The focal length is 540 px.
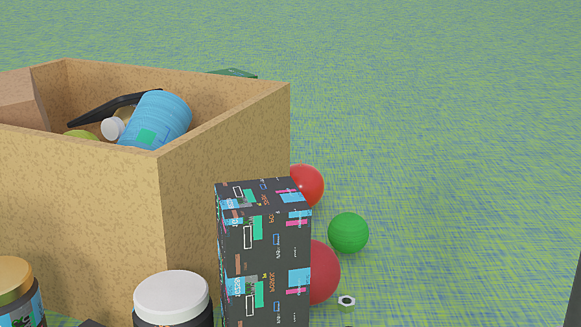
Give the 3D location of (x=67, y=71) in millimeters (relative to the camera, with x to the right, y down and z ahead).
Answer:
(-359, -149, 878)

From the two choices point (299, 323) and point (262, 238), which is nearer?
point (262, 238)

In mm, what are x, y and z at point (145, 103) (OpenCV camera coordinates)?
(-176, -73, 662)

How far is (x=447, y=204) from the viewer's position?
0.890m

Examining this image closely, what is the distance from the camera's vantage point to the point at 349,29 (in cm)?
255.6

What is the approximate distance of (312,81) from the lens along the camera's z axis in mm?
1641

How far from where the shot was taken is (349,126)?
4.120ft

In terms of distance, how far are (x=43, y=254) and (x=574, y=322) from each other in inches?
21.48

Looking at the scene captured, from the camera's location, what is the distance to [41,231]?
1.936 feet

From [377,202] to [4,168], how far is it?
0.553 metres

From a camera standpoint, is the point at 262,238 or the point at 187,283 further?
the point at 187,283

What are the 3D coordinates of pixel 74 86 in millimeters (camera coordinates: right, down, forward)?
(-351, -125, 884)

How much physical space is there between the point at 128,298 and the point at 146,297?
101 mm

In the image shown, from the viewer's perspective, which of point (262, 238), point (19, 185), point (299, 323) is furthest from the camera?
point (19, 185)

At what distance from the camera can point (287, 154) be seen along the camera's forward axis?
0.774m

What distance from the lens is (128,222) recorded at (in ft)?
1.741

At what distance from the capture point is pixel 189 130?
821 mm

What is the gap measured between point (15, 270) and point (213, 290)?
21.5 centimetres

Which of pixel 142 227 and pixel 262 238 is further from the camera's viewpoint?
pixel 142 227

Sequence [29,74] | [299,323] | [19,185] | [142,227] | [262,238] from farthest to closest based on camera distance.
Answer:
1. [29,74]
2. [19,185]
3. [142,227]
4. [299,323]
5. [262,238]

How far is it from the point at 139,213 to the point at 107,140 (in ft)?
1.366

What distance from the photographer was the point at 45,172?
55.4cm

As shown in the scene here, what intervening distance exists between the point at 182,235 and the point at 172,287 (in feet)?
0.214
